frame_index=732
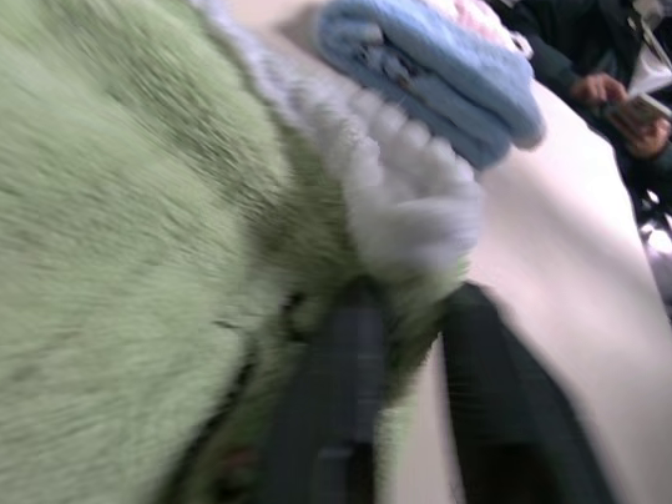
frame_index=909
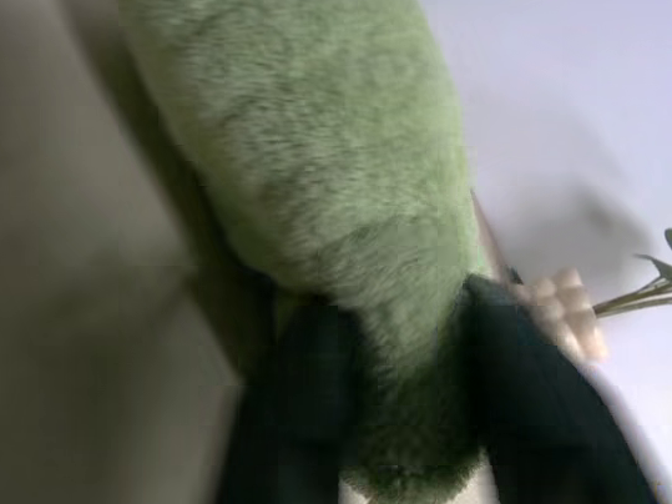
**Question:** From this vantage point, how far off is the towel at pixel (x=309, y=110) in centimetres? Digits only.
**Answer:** 7.1

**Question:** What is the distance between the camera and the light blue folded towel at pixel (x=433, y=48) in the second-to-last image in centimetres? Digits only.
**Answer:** 28.0

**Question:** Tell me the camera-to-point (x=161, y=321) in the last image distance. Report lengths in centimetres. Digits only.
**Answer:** 8.3

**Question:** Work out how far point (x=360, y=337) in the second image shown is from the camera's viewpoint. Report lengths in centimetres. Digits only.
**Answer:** 7.3

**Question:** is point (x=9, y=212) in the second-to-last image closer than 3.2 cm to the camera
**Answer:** No.

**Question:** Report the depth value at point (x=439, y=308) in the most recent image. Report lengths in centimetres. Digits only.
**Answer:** 7.5

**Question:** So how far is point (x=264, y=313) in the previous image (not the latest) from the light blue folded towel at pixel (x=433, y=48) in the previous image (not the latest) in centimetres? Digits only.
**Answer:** 23.8

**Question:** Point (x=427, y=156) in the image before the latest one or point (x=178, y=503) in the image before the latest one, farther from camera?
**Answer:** point (x=427, y=156) in the image before the latest one

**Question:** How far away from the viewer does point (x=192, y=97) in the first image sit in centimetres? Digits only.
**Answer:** 10.4

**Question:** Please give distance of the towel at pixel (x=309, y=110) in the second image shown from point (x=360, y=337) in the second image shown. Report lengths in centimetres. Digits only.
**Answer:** 3.4

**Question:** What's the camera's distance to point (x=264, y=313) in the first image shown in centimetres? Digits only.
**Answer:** 9.4

